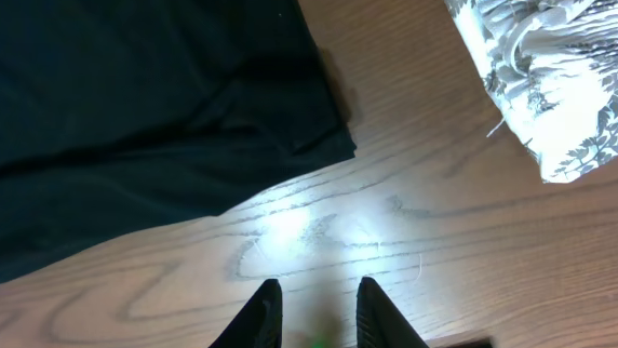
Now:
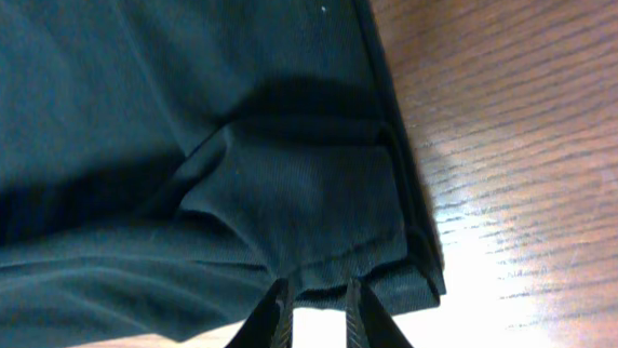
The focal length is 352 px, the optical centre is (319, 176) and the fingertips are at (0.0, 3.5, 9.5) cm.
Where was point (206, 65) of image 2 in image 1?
[218, 47]
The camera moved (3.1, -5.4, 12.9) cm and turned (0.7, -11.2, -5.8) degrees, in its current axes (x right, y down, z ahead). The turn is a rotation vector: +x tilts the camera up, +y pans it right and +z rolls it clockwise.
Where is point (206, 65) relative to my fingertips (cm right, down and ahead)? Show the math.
Same point in image 1: (218, 47)
Lens distortion: small
With the camera's turn undone = (218, 47) rotated by (-0.7, 11.2, 5.8) degrees = (302, 50)
Disparity in x = 302 − 206 = 96 px
Pixels from centre = 302 − 319 = -17 px
Depth = (focal length × move right − pixels from centre × move ahead) ÷ disparity = (352 × 3.1 − (-17) × 12.9) ÷ 96 = (1091.2 − (-219.3)) ÷ 96 = 1310.5 ÷ 96 = 13.7 cm
Right of the camera = (x − centre x) × depth ÷ focal length = (206 − 319) × 13.7 ÷ 352 = -4.4 cm
Down from the camera = (y − centre y) × depth ÷ focal length = (65 − 176) × 13.7 ÷ 352 = -4.3 cm
From the fingertips = (right, down, depth) − fingertips = (-4.4, -4.3, 13.7) − (0.0, 3.5, 9.5) = (-4.4, -7.8, 4.2) cm
Is that point where the fingertips would close? no
